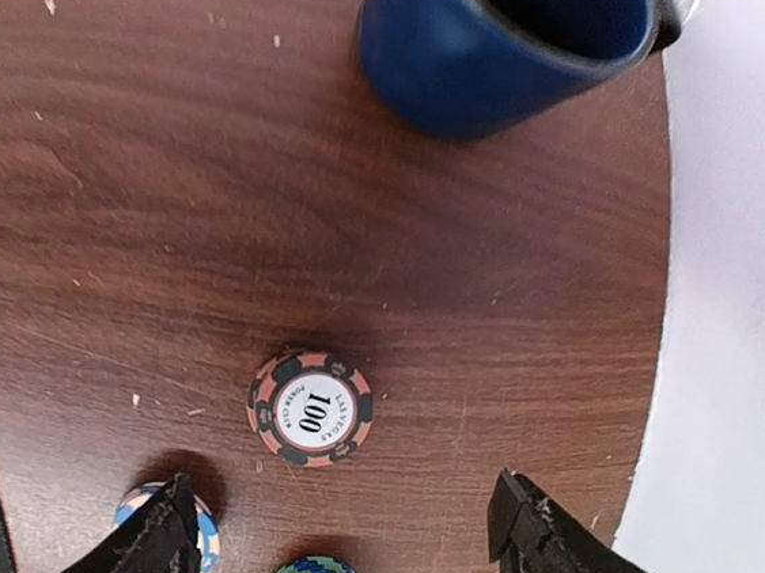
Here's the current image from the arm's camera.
Are the gripper fingertips closer than 5 centimetres to the dark blue mug at column 484, row 30?

No

